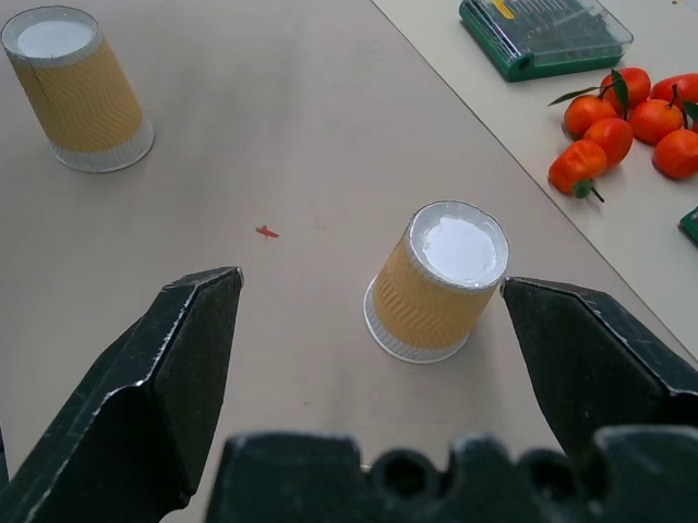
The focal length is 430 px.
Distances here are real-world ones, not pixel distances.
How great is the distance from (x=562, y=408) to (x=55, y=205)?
12.52 inches

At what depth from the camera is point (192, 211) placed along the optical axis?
0.982 feet

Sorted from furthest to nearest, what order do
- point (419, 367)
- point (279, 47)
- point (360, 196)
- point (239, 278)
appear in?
1. point (279, 47)
2. point (360, 196)
3. point (419, 367)
4. point (239, 278)

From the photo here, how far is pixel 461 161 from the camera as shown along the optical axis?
361mm

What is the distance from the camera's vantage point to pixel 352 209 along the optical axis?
1.048 feet

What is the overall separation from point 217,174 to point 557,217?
26.6 cm

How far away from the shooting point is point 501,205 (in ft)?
1.11

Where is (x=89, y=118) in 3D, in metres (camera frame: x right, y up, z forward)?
(-0.161, 0.090, 0.270)

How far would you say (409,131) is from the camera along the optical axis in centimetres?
37.2

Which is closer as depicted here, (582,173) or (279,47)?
(582,173)

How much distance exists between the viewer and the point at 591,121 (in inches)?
14.22

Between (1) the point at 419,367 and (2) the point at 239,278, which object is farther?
(1) the point at 419,367

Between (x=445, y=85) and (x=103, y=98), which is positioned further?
(x=445, y=85)

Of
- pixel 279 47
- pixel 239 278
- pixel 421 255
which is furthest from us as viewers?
pixel 279 47

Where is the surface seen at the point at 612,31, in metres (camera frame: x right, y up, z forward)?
(0.286, 0.244, 0.453)

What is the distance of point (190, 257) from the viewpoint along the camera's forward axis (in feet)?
0.92

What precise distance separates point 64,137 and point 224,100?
5.07 inches

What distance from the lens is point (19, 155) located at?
0.984ft

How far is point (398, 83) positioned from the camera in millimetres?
407

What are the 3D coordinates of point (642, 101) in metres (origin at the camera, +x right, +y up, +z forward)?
(0.275, 0.146, 0.392)

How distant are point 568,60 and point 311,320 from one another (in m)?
0.38

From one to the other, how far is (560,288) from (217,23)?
17.32 inches

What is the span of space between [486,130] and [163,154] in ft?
0.90
